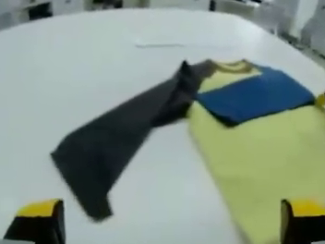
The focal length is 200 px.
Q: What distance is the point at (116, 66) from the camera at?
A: 41.4 centimetres
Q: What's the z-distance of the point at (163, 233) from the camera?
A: 17.1 centimetres
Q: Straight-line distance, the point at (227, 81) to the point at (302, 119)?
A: 17.6 centimetres
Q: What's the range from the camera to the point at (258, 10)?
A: 206.7 centimetres
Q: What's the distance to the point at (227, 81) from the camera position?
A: 38.4 centimetres
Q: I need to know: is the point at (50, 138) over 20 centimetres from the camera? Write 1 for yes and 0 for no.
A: 1
